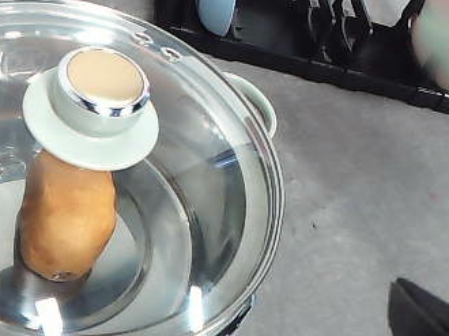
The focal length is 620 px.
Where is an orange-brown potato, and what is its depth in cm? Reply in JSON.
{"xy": [67, 218], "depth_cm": 35.4}
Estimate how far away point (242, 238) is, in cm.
36.0
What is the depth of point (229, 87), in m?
0.417
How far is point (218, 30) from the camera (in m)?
0.618
